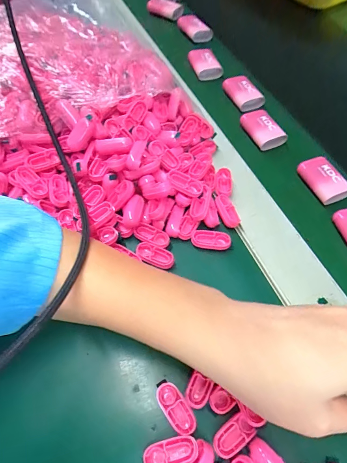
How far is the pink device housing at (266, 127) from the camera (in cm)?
35.0
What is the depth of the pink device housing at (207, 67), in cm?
42.4
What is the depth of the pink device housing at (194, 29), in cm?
48.5
